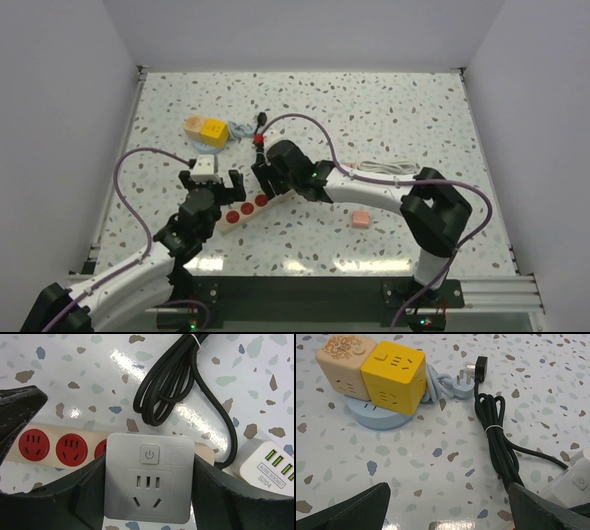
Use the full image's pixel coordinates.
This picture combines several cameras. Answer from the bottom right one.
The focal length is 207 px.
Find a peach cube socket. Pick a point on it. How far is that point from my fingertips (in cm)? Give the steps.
Where the fingertips would meet: at (448, 487), depth ~ 14.8 cm
Peach cube socket: at (372, 377), depth ~ 23.3 cm
Forward = object depth - fingertip depth = 23.3 - 14.8 = 8.5 cm
Right of the fingertips ~ -9.2 cm
Down from the fingertips ~ -11.0 cm
Total distance = sqrt(forward**2 + right**2 + down**2) = sqrt(8.5**2 + (-9.2)**2 + (-11.0)**2) = 16.7 cm
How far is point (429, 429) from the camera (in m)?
0.308
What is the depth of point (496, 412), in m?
0.295
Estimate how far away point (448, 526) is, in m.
0.245
